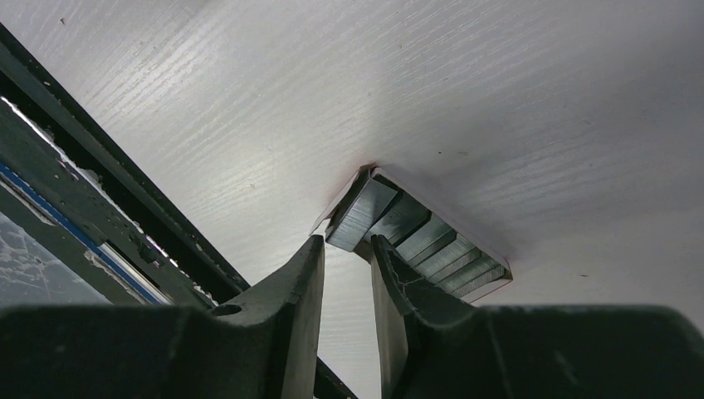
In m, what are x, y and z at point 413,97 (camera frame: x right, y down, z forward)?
(0.021, -0.034, 0.118)

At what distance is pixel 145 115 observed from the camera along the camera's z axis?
0.161 metres

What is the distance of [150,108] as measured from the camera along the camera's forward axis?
0.158 m

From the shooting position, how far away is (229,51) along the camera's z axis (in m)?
0.129

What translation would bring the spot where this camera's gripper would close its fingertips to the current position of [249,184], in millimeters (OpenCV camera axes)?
(-45, -24, 17)

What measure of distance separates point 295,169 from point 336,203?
0.023m

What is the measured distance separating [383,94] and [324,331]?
0.161 m

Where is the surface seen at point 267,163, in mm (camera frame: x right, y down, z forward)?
(-36, -16, 155)

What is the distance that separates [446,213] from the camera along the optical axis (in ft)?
0.464

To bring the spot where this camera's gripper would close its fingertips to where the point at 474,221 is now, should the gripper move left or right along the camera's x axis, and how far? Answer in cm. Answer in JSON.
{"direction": "right", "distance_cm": 5.0}

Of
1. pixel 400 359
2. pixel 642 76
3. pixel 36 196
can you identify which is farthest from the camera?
pixel 36 196

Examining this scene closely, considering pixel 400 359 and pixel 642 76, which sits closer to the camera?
pixel 400 359

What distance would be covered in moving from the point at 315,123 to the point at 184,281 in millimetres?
165

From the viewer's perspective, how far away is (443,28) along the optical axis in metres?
0.103

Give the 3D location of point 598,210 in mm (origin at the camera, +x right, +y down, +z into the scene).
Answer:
(84, 3, 121)

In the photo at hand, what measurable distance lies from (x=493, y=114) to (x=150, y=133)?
149mm

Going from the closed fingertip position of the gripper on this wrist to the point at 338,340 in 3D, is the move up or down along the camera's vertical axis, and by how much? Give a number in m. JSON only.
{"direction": "down", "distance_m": 0.072}

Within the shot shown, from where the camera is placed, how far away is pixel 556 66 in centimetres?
9.9

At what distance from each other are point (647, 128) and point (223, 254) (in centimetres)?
19.9

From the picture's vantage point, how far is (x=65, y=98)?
173mm

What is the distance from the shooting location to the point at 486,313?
0.117ft

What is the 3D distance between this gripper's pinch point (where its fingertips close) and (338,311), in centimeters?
7.5

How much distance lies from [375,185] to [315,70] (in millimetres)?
46

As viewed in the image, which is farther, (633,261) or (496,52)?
(633,261)

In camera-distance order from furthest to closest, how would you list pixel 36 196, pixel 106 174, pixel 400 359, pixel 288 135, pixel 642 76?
pixel 36 196, pixel 106 174, pixel 288 135, pixel 642 76, pixel 400 359

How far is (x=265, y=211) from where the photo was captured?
0.574 ft
